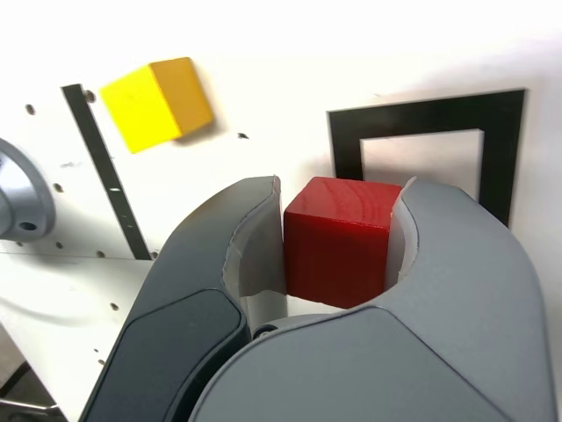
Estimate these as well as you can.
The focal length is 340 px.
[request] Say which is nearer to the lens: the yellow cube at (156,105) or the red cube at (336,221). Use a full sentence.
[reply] In the comparison between the yellow cube at (156,105) and the red cube at (336,221), the closer to the camera is the red cube.
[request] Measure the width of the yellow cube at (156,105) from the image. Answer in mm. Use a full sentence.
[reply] Side to side, the width of the yellow cube at (156,105) is about 39mm.
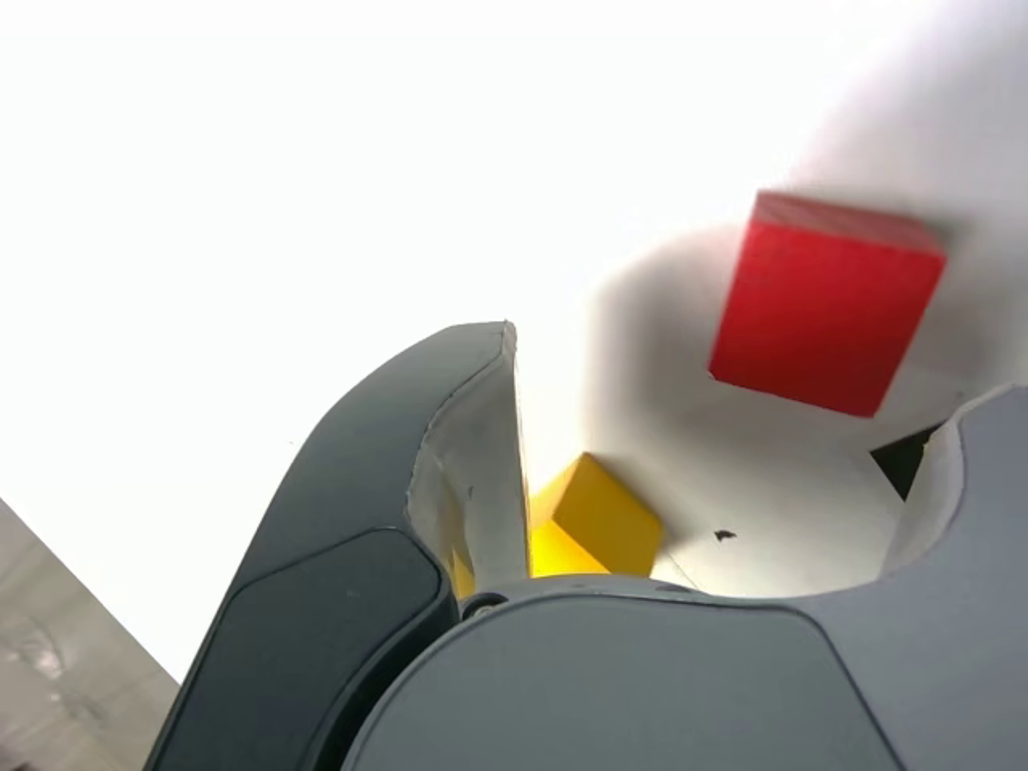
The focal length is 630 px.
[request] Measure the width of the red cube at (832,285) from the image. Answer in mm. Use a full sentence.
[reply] Side to side, the width of the red cube at (832,285) is about 40mm.
